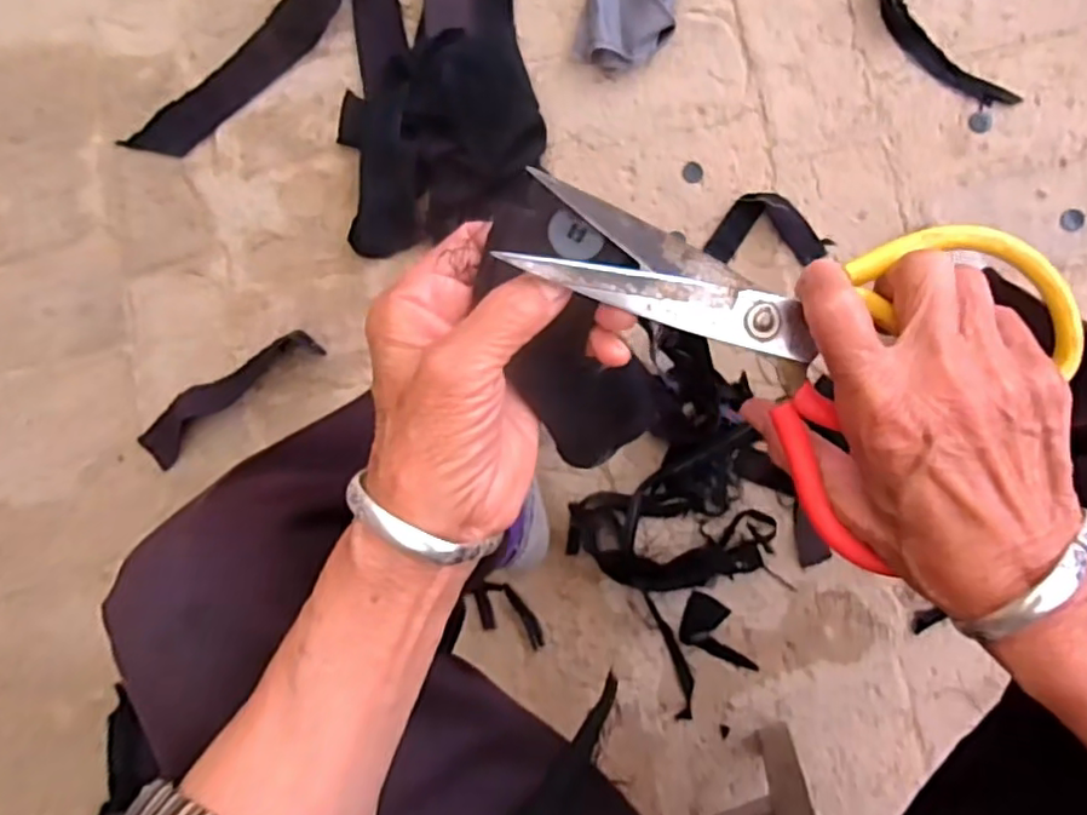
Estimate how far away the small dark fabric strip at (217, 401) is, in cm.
80.5
